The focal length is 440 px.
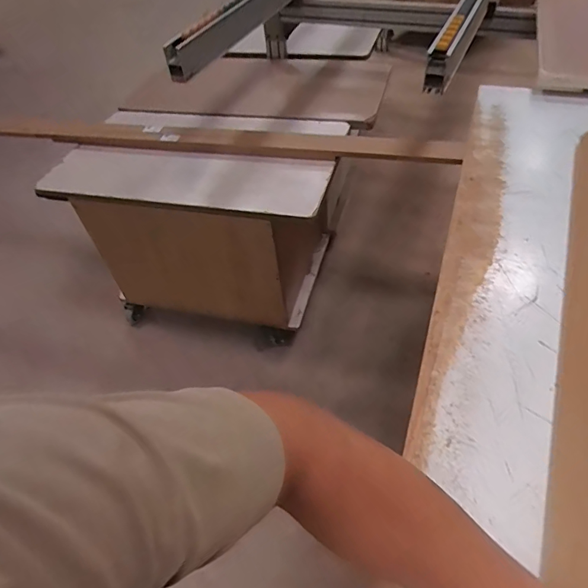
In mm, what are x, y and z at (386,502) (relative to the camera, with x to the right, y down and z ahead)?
(61, 137, 288)

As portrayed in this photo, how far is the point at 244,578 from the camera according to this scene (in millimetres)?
1106

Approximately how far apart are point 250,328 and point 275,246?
40.8 centimetres

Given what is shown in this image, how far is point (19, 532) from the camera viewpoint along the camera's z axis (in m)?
0.149

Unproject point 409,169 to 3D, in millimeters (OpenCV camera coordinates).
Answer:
(531, -572, 2021)

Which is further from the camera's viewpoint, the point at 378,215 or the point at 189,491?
the point at 378,215

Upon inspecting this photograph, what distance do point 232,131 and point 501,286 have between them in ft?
3.404

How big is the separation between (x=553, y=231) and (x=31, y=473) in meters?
0.717

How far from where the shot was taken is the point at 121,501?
186mm

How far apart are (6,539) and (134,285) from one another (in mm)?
1581

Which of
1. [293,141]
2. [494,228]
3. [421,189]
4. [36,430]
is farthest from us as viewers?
[421,189]

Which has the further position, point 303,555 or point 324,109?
point 324,109

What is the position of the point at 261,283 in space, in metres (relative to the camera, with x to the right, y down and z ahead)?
(-0.111, -0.037, 1.487)

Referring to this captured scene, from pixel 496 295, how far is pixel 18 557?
0.586m

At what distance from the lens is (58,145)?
4.799 feet

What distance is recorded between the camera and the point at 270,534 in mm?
1116

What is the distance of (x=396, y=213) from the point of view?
197.1 cm

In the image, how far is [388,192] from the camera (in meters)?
2.019

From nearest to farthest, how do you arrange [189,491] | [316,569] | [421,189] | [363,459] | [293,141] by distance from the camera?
[189,491] → [363,459] → [316,569] → [293,141] → [421,189]

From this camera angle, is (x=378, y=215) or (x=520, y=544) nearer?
(x=520, y=544)

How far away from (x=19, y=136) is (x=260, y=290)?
36.86 inches

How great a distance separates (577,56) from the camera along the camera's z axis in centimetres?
98.7

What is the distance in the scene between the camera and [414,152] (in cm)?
137.3
